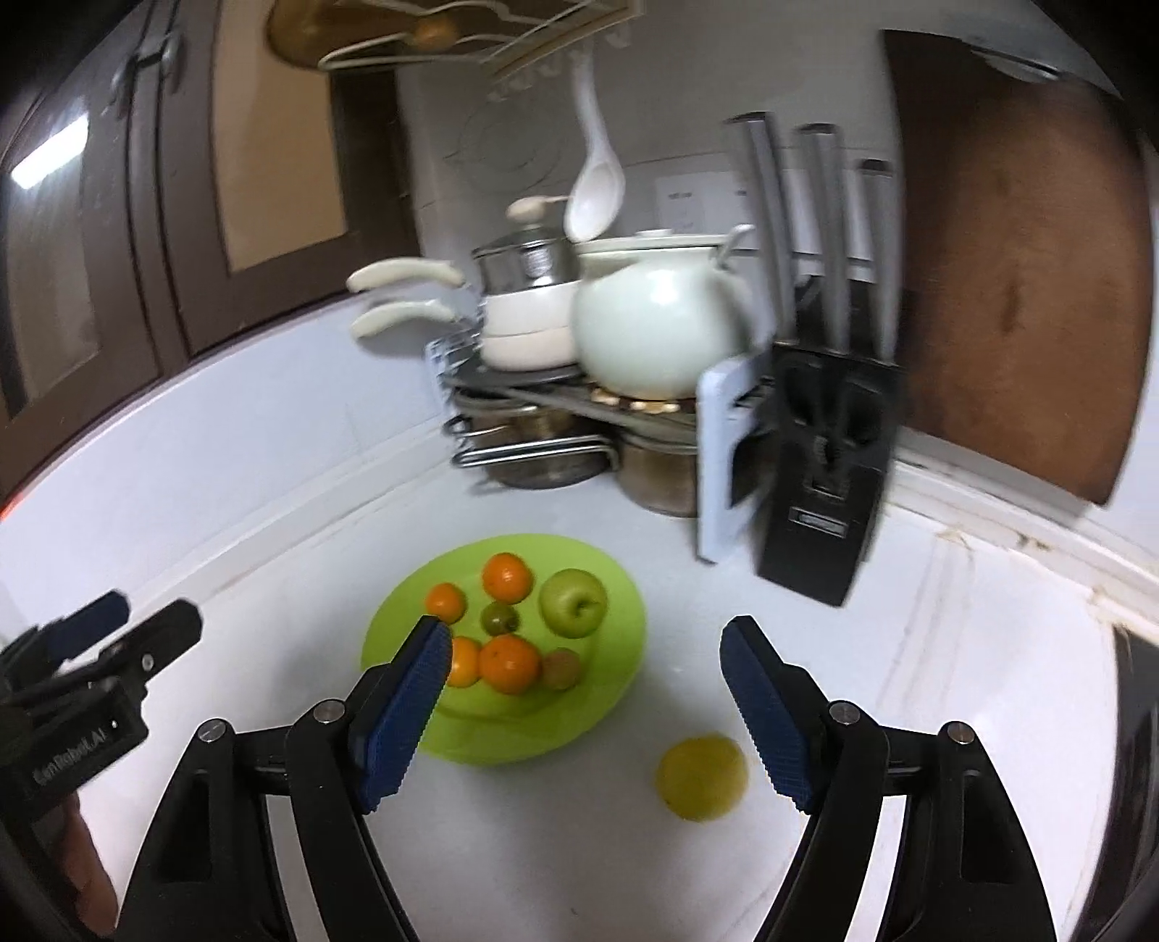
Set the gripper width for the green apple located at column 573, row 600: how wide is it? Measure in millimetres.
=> 49
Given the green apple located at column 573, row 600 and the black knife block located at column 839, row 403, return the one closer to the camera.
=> black knife block
